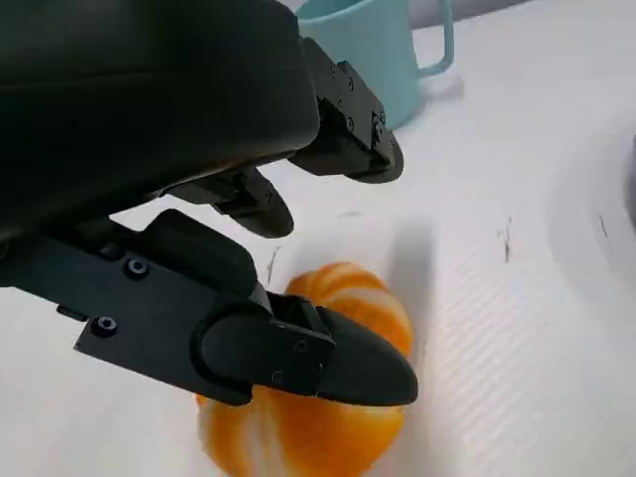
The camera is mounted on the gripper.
> depth from camera for the spot at (559, 438)
Answer in centimetres.
13.8
> Tell me how far it is between the spot at (21, 325) and the spot at (559, 170). Answer in centimetres.
41.1
> If I'm looking through this camera, how far away is the spot at (374, 229) (centimetres)?
24.8
> What's the camera depth reading for the spot at (559, 170) (centimetres)?
22.5
> I'd like the distance from the camera to the spot at (357, 173). Answer in centimetres.
15.6
